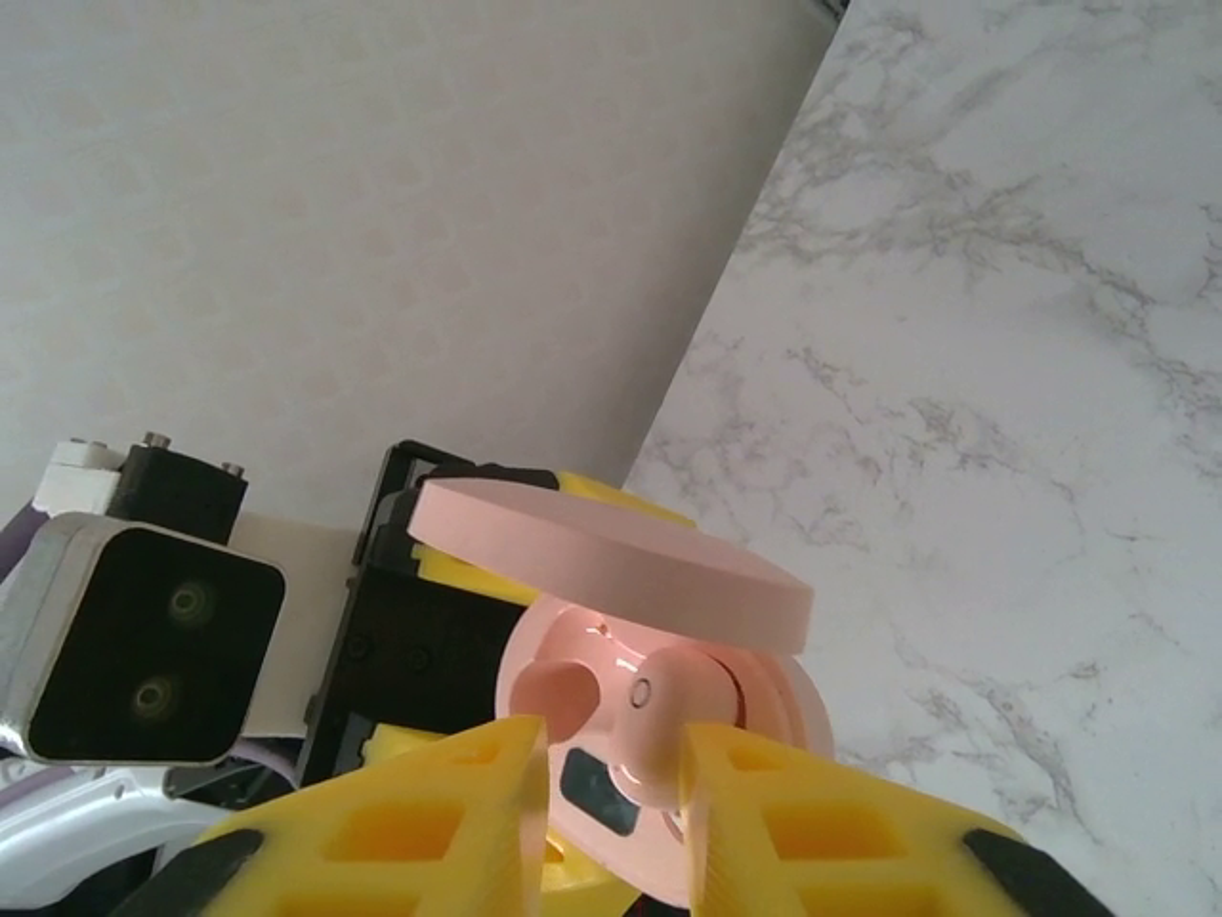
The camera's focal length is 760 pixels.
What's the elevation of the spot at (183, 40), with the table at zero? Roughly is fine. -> 19 inches
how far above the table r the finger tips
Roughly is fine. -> 14 inches
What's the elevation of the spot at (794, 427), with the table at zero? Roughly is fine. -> 0 inches
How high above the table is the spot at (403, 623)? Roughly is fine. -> 14 inches
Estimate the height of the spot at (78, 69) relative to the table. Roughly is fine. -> 21 inches
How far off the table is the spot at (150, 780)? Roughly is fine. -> 15 inches
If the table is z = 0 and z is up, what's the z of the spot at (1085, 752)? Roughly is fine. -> 0 inches
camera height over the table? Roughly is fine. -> 16 inches
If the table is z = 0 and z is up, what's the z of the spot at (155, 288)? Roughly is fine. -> 18 inches
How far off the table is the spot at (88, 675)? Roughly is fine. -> 16 inches
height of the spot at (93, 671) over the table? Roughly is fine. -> 16 inches
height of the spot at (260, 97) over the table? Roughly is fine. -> 17 inches
